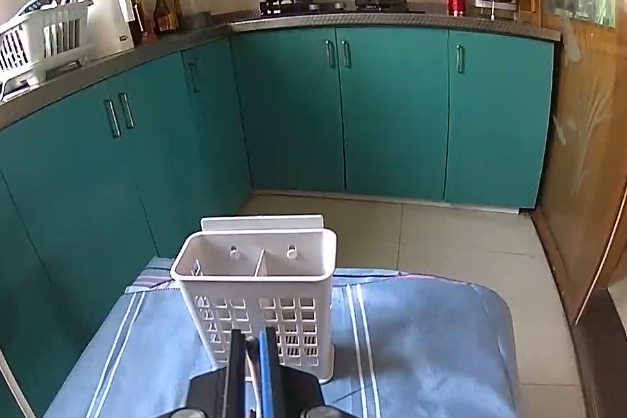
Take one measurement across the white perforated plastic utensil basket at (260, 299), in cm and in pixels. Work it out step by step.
Physical size ≈ 13.8 cm
Edge pixels: (181, 295), (331, 299)
Apparent size = √((331 - 181)² + (299 - 295)²) = 150 px
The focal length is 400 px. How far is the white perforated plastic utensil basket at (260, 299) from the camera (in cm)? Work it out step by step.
Distance = focal length × physical size / apparent size = 400 × 13.8 / 150 = 36.8 cm
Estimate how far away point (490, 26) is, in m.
1.054
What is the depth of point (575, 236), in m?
0.981
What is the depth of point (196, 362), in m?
0.464
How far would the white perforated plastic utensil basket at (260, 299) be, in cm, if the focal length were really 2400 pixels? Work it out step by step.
Distance = focal length × physical size / apparent size = 2400 × 13.8 / 150 = 220.8 cm
